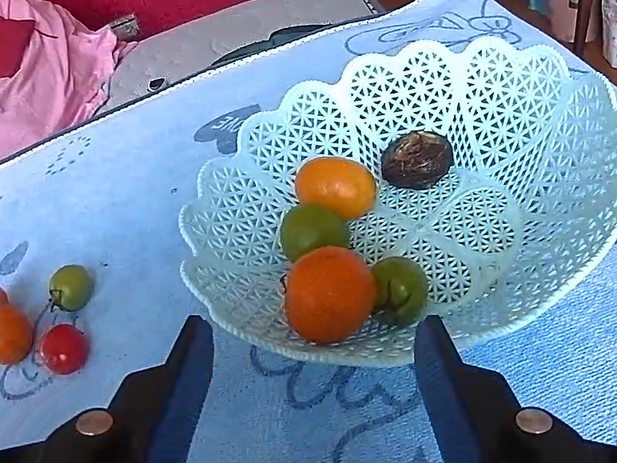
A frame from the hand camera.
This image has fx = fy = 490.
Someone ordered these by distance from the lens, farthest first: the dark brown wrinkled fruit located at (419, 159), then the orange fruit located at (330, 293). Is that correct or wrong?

correct

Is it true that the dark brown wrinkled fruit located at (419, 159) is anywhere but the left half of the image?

yes

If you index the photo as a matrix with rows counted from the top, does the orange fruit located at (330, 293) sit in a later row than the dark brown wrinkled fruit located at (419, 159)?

yes

